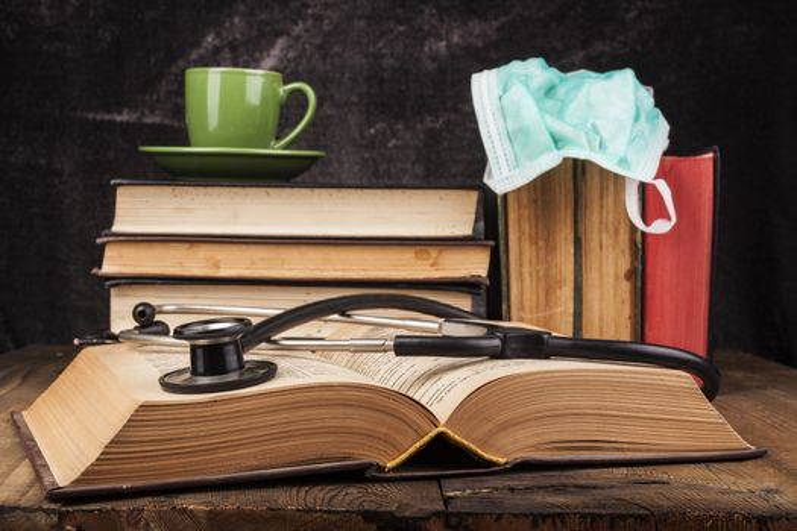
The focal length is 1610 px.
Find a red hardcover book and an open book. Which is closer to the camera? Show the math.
Red hardcover book: at (682, 255), depth ≈ 117.9 cm
Open book: at (355, 419), depth ≈ 90.1 cm
Comparison: 90.1 < 117.9
Closer: open book
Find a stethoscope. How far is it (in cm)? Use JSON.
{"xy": [441, 339], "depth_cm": 96.7}
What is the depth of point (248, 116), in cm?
129.7
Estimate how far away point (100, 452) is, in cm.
86.2
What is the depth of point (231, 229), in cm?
121.4
